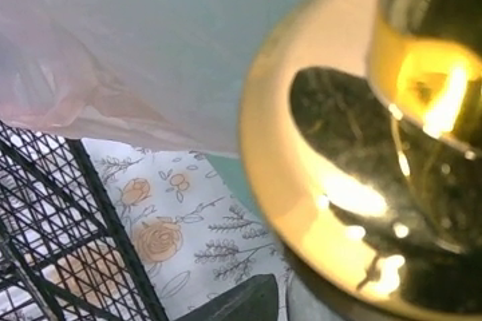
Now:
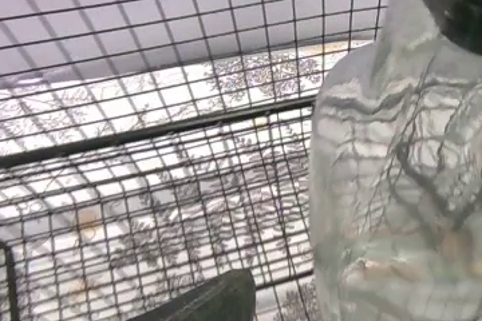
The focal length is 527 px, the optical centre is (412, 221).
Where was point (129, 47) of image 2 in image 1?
out of view
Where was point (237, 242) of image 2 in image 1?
out of view
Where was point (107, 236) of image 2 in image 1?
out of view
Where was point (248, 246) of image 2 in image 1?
out of view
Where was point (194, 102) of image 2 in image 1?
out of view
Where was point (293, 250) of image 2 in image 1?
out of view
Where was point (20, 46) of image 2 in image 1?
out of view
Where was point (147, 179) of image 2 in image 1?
out of view
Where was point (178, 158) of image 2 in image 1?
out of view
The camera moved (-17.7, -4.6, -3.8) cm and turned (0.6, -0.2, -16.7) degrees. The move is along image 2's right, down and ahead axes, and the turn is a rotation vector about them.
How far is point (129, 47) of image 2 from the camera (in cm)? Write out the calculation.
In image 1: out of view, so can't triangulate
Depth ≈ 35.2 cm
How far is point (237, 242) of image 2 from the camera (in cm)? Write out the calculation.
In image 1: out of view, so can't triangulate
Depth ≈ 32.9 cm
